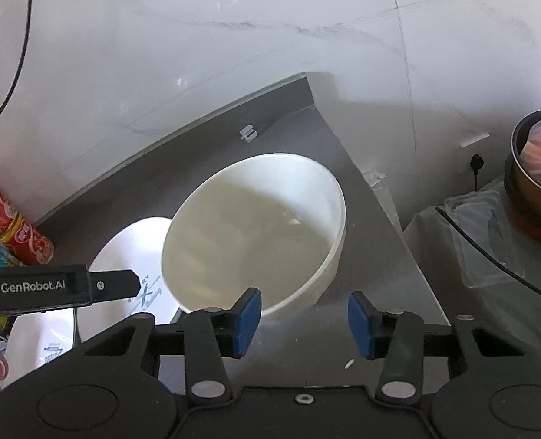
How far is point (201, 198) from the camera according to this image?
0.288 meters

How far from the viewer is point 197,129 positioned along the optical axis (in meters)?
0.438

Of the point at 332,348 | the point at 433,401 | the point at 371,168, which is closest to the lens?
the point at 433,401

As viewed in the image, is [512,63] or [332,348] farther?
[512,63]

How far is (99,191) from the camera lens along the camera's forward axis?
0.471 m

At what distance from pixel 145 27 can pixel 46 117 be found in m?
0.199

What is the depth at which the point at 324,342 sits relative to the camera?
23.8cm

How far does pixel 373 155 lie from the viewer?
55.8 cm

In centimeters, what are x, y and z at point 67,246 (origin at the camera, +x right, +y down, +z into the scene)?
(-35.5, 4.6, 48.1)

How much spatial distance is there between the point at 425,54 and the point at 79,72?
1.694 feet

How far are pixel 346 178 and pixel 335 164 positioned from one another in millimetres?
27

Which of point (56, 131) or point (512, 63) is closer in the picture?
point (56, 131)

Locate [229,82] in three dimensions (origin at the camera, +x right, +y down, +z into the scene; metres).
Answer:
(-0.060, -0.188, 0.413)

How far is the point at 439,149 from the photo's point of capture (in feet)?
1.884

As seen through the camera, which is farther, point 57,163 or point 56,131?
point 57,163

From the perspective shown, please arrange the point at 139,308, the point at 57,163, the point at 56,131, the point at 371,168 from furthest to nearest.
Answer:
the point at 371,168
the point at 57,163
the point at 56,131
the point at 139,308

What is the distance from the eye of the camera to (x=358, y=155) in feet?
1.808

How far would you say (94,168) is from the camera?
1.499 feet

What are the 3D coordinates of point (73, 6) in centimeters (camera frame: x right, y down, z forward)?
(-25.7, -26.4, 28.2)

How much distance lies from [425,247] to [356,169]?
0.925 feet

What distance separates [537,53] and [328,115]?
0.492 m

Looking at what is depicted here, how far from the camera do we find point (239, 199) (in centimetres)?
29.9

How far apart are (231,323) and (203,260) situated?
18.8cm
